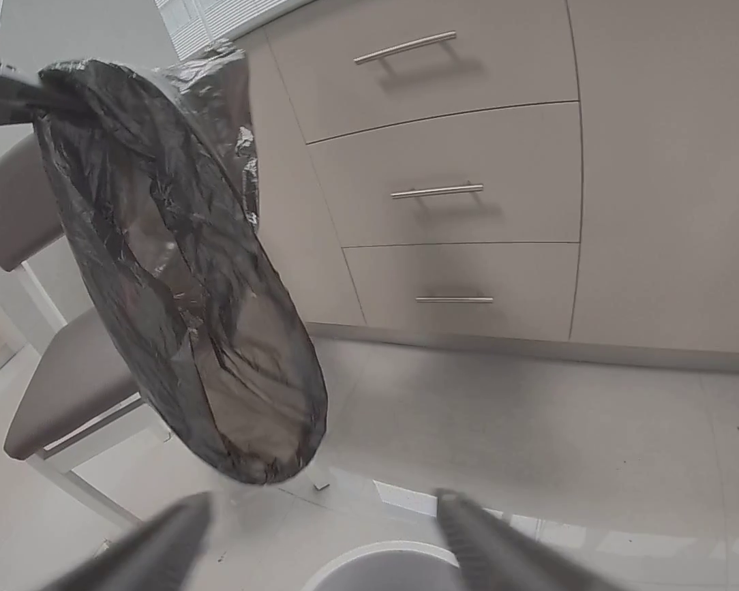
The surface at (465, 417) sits 28.6in from the camera.
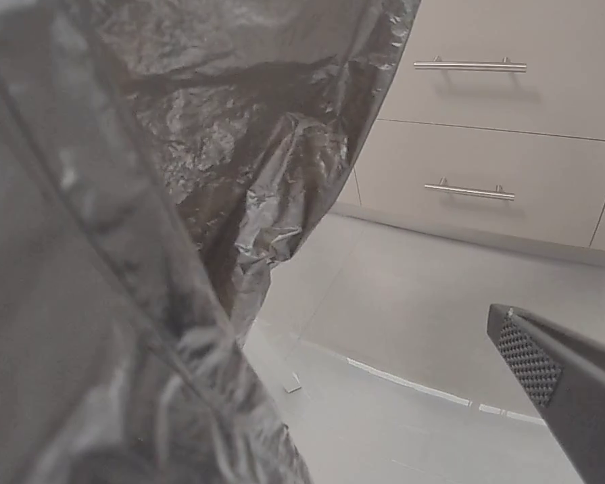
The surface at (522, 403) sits 19.8in from the camera.
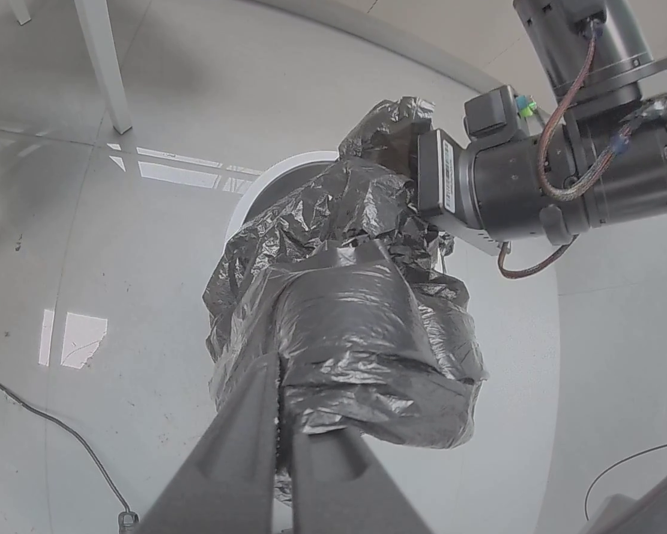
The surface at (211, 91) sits 19.0in from the camera.
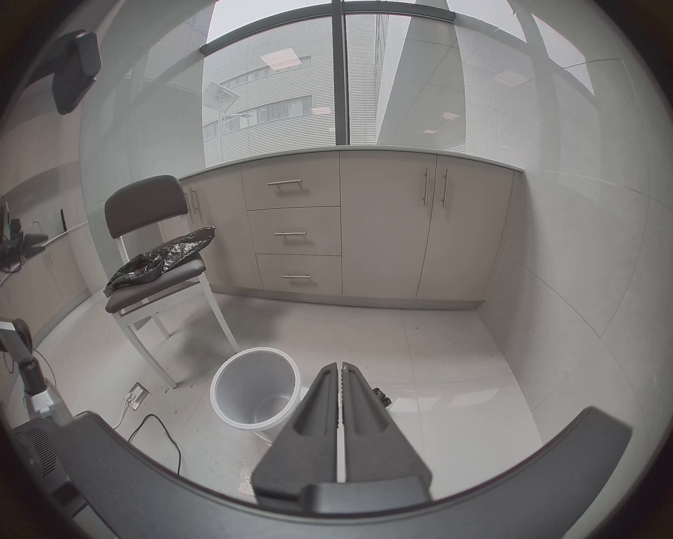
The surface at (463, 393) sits 20.2in from the camera.
